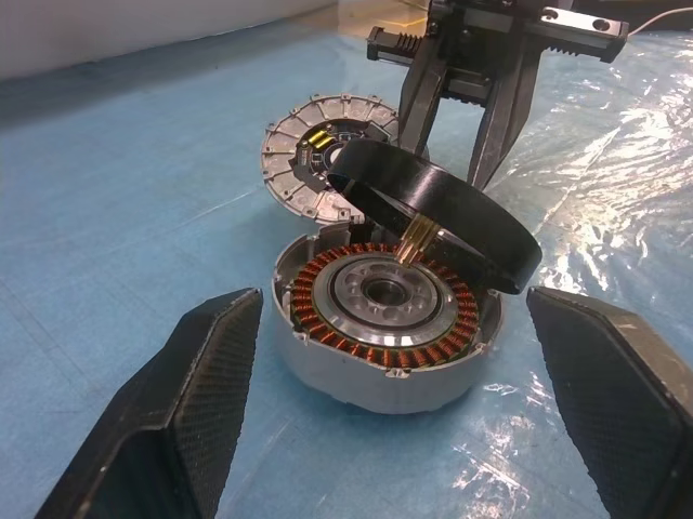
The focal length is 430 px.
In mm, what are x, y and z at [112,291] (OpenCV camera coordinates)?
(-130, 16, 230)

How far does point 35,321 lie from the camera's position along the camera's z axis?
21.6 cm

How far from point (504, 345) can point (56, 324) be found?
222 mm

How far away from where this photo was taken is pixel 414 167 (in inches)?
5.17

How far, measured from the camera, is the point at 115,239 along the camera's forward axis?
0.267 meters

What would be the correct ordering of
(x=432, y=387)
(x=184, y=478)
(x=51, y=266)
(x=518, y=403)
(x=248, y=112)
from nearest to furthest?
(x=184, y=478) < (x=432, y=387) < (x=518, y=403) < (x=51, y=266) < (x=248, y=112)

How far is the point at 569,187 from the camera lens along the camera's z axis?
0.991ft

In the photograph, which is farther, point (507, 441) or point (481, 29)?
point (481, 29)

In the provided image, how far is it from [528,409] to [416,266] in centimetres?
7.4

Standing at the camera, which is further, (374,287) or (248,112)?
(248,112)

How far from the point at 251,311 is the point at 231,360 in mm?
17

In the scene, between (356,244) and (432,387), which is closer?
(432,387)

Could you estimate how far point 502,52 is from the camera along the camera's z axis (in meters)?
0.177

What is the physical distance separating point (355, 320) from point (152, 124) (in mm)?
350

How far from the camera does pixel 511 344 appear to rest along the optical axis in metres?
0.197

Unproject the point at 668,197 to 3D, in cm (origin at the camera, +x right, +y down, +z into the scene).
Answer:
(22.2, -4.6, 29.0)

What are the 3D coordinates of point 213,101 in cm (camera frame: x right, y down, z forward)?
(-14.4, -17.3, 44.9)

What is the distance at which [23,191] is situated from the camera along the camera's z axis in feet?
1.038

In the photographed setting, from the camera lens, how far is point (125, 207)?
0.295m

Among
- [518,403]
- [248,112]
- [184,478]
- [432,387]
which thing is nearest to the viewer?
[184,478]

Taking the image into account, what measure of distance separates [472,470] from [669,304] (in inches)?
5.69

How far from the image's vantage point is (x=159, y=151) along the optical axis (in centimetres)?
36.0

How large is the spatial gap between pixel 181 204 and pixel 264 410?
6.95 inches
